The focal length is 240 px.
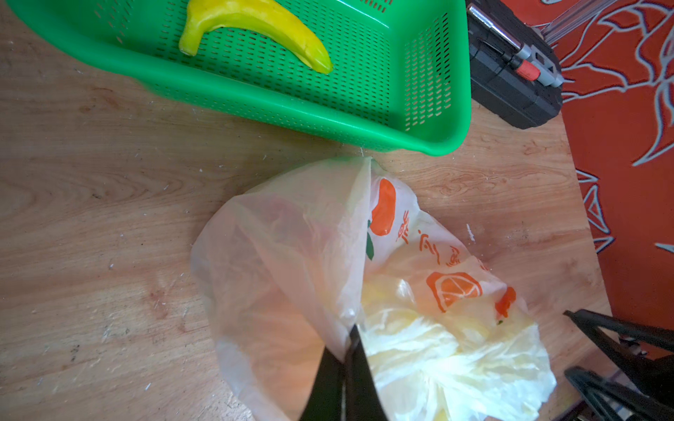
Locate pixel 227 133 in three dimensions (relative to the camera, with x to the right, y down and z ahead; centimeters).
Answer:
(-12.5, -7.0, 25.5)

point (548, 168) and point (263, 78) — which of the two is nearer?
point (263, 78)

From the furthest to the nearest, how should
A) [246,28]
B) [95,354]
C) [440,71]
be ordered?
[440,71], [246,28], [95,354]

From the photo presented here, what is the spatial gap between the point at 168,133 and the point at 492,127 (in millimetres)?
503

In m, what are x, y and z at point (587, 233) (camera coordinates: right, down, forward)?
(0.532, 0.064, 0.513)

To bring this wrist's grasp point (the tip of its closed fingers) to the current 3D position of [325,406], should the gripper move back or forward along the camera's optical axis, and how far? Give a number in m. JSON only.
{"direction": "back", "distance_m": 0.035}

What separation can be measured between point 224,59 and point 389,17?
247mm

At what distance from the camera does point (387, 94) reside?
0.345 m

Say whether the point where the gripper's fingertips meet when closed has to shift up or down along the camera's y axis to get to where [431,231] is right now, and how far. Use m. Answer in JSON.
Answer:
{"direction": "up", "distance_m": 0.022}

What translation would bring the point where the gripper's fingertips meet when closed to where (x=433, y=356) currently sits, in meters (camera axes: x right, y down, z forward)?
(0.052, 0.030, 0.039)

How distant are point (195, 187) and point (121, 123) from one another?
82mm

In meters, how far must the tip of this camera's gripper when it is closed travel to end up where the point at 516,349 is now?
0.133

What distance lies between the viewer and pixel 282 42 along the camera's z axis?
0.278 metres

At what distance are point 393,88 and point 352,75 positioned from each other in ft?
0.221

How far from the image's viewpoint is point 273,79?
279 mm

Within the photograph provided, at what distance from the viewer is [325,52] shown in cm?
28.2

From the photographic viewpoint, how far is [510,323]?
16.7cm

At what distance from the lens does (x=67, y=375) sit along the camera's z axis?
181mm

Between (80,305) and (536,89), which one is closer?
(80,305)

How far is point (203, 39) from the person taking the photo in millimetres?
255

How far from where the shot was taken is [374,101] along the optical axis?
1.093ft

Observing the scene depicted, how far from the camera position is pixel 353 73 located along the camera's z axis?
0.326m

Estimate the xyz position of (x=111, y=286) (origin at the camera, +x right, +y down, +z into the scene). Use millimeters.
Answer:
(-195, 67, 199)

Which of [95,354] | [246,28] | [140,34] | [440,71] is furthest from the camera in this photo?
[440,71]

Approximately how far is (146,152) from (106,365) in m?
0.171

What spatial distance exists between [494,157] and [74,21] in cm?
53.2

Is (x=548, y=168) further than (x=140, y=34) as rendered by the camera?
Yes
